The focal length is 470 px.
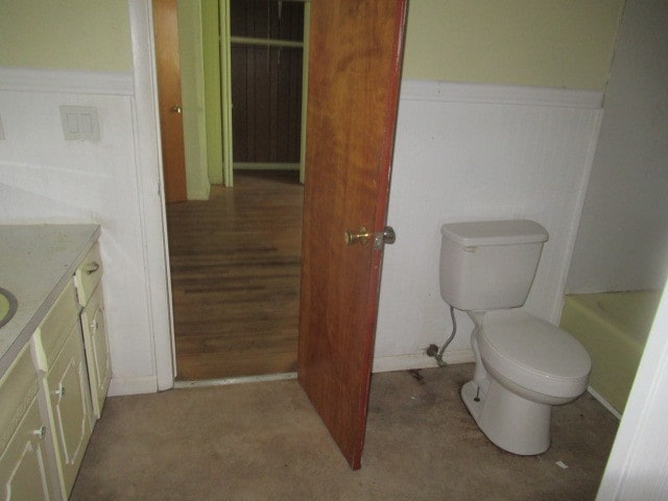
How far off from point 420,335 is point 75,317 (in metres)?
1.49

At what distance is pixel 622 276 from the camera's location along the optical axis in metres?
2.44

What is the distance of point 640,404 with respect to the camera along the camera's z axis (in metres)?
0.64

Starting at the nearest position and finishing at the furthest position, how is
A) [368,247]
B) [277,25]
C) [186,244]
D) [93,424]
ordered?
[368,247] → [93,424] → [186,244] → [277,25]

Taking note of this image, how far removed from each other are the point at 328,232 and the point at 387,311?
2.13 ft

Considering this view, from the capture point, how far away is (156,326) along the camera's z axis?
1993mm

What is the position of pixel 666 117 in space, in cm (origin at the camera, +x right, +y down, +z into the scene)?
(154, -62, 220)

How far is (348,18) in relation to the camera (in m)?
1.43

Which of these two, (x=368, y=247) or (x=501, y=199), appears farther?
(x=501, y=199)

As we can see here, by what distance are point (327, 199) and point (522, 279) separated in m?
0.95

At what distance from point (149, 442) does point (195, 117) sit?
151 inches

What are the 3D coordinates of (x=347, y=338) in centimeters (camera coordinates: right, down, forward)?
(5, 31, 165)

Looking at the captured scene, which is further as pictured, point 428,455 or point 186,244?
point 186,244

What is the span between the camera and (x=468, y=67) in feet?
6.29

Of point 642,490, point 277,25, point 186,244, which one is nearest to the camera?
point 642,490

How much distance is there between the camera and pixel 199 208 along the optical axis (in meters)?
4.82

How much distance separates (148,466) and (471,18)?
2.08 metres

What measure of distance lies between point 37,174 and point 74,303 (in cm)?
56

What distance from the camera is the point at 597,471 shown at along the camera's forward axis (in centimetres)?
181

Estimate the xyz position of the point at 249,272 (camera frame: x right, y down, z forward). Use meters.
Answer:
(-0.60, 0.16, 3.35)

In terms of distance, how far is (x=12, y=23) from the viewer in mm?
1541

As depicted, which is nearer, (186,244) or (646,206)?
(646,206)

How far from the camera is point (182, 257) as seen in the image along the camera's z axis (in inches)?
139
